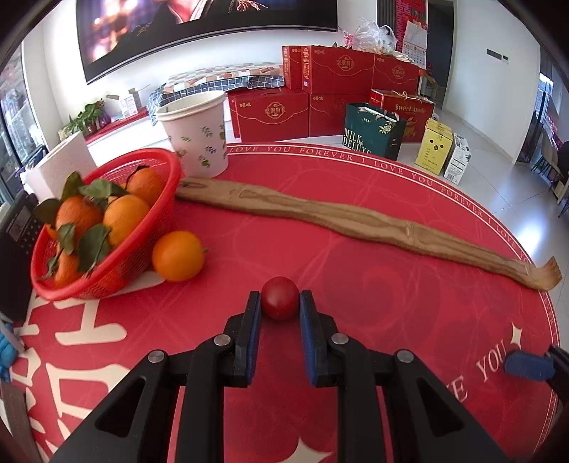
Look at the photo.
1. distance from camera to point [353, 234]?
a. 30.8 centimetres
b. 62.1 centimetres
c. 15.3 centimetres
c
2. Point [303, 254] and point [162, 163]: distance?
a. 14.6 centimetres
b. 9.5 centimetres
a
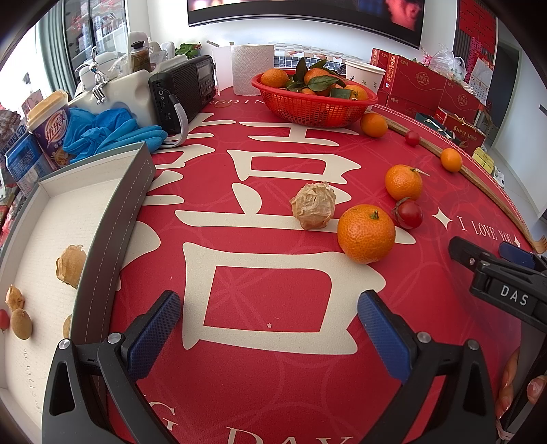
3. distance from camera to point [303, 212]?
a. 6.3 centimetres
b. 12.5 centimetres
b
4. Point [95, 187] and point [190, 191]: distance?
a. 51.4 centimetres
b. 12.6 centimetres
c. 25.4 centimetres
b
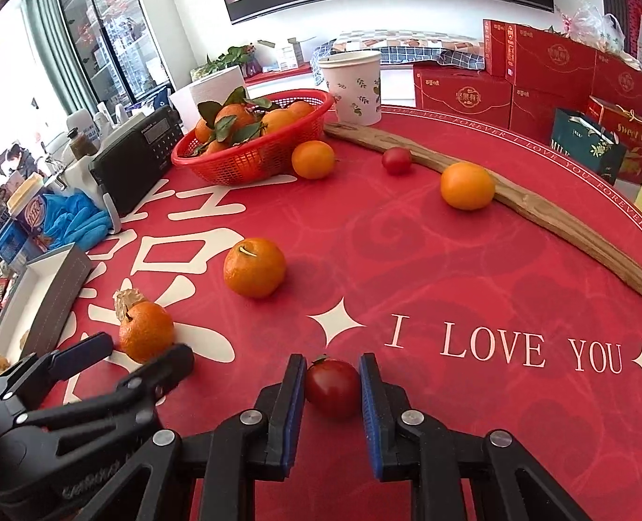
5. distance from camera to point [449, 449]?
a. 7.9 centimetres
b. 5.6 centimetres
b
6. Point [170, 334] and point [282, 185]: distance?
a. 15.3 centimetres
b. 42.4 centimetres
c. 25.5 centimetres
a
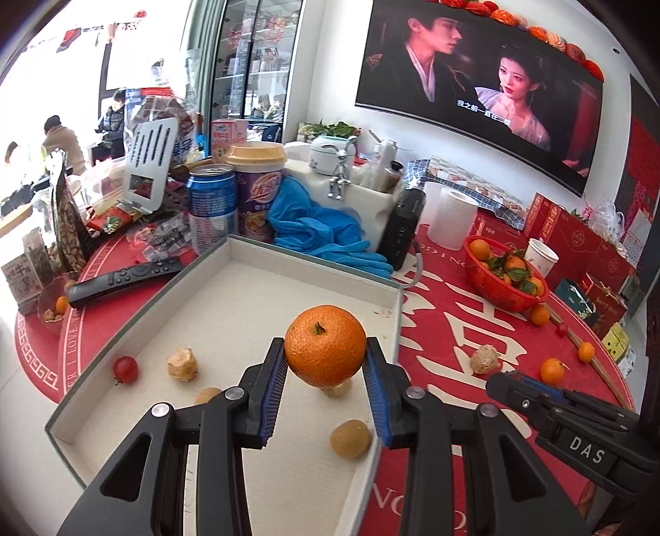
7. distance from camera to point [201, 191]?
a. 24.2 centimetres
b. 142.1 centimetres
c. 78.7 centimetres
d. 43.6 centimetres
a
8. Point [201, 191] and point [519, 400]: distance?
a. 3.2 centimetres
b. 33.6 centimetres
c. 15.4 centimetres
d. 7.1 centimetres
b
